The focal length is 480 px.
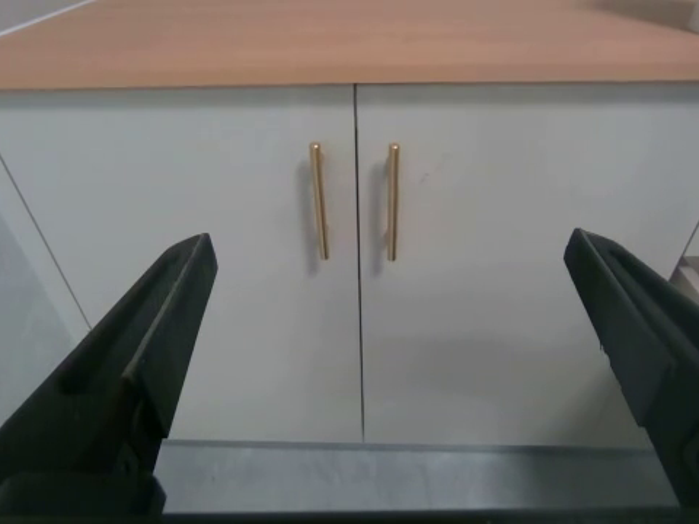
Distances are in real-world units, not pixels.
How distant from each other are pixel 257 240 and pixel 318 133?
16.9 centimetres

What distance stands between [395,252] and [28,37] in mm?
531

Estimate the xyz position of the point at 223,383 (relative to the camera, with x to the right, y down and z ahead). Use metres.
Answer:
(-0.212, 0.205, 0.798)

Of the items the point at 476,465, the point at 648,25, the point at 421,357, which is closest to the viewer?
the point at 648,25

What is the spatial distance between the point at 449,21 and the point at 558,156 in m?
0.26

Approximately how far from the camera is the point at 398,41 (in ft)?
1.76

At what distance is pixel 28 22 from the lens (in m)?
0.65

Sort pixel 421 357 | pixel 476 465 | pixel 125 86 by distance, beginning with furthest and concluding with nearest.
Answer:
1. pixel 476 465
2. pixel 421 357
3. pixel 125 86

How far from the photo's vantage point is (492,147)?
505mm

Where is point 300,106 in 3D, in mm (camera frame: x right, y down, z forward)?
(-50, -158, 487)

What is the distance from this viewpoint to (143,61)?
49.1cm

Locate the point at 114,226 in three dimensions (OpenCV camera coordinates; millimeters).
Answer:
(-296, -45, 599)

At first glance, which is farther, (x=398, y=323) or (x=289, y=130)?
(x=398, y=323)

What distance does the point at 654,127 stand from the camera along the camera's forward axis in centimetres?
48.2

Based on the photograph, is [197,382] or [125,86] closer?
[125,86]

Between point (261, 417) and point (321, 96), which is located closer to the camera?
point (321, 96)

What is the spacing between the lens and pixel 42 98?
19.61 inches

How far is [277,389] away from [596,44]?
66.8 cm

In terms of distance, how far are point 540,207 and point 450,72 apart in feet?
0.66

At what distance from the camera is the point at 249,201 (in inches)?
22.26

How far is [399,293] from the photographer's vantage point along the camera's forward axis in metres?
0.65

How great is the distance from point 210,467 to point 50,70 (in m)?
0.82

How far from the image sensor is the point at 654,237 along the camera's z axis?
1.873ft
